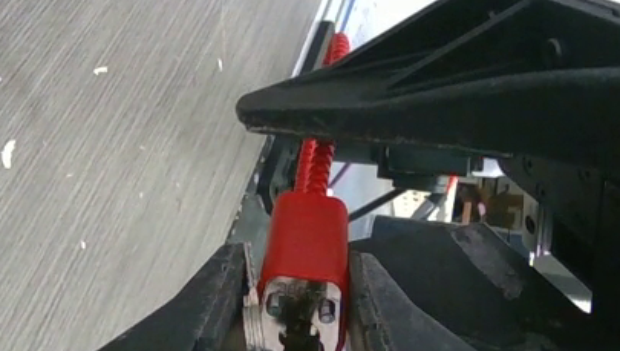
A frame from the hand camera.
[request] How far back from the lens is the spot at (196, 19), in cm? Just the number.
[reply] 37.1
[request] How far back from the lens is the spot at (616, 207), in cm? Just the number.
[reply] 15.5
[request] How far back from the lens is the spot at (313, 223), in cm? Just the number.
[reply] 13.9
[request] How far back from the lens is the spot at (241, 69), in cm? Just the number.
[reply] 43.8
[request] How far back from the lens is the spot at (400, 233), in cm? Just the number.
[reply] 20.2
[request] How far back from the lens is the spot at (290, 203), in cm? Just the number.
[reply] 14.4
